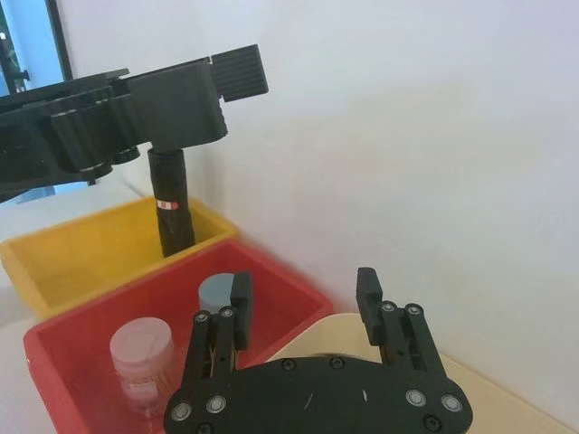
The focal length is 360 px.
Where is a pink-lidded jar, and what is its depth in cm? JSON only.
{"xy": [141, 345], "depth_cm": 29.3}
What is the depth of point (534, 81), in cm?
20.9
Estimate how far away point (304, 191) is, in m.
0.382
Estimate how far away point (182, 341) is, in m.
0.395
